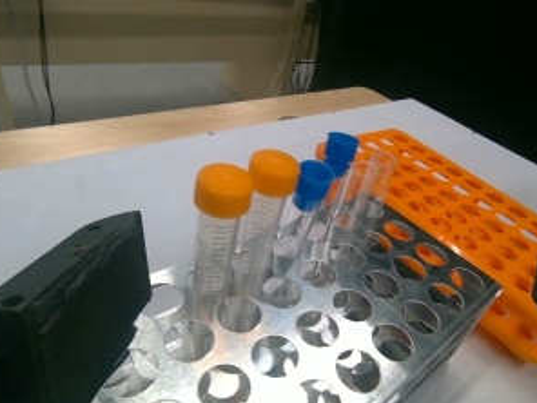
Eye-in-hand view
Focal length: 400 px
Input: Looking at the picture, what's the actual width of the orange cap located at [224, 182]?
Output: 19mm
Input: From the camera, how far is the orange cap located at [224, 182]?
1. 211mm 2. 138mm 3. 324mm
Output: 2. 138mm
